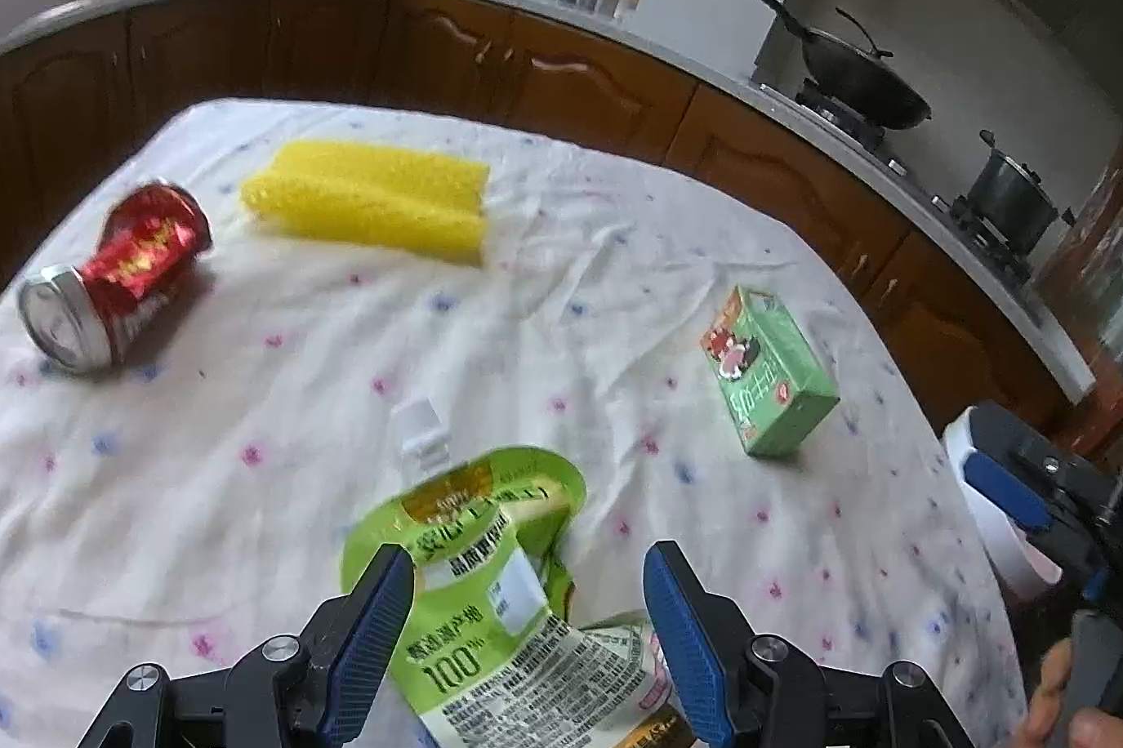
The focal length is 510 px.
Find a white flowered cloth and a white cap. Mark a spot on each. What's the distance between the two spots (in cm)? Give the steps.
White flowered cloth: pixel (169, 508), depth ≈ 14.1 cm
White cap: pixel (418, 438), depth ≈ 18.7 cm
Difference across the image ≈ 8.6 cm
Depth difference = 18.7 - 14.1 = 4.6 cm
Total distance = √(difference across the image² + depth difference²) = √(8.6² + 4.6²) = 9.8 cm
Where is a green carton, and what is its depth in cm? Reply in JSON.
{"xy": [777, 390], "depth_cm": 21.6}
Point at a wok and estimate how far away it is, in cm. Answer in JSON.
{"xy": [849, 73], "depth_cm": 66.1}
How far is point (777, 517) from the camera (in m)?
0.214
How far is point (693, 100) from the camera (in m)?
0.742
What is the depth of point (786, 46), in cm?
80.9
